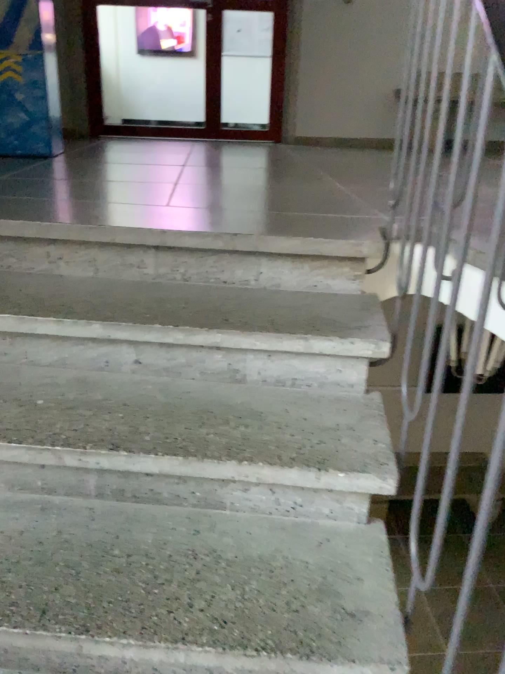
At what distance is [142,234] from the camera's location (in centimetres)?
161

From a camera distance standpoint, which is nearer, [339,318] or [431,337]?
[431,337]

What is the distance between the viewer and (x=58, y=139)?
318 centimetres

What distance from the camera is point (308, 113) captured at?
4855 millimetres

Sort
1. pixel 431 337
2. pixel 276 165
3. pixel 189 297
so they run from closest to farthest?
1. pixel 431 337
2. pixel 189 297
3. pixel 276 165

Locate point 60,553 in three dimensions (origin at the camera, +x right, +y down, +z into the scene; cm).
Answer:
(-38, 44, 112)

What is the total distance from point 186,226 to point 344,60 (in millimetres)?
3771

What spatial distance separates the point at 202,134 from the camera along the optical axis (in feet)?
16.2

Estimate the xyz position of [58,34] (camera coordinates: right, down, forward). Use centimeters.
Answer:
(-123, -188, 358)

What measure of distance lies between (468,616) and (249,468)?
1.69ft

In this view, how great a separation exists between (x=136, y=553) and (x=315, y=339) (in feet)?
2.04

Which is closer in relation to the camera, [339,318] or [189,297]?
[339,318]

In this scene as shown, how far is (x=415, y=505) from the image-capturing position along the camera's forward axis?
98 centimetres

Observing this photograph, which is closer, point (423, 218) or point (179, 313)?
point (423, 218)

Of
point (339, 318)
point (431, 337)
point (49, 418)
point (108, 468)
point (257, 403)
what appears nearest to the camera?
point (431, 337)

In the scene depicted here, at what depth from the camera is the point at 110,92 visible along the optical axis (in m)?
4.82

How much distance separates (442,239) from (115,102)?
4.45 meters

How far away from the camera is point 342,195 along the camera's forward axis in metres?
2.29

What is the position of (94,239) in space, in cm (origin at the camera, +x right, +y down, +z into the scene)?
(-46, -26, 165)

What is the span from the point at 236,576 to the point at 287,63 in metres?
4.56

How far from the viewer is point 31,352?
1480 mm

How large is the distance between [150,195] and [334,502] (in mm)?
1446

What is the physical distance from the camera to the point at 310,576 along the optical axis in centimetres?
108
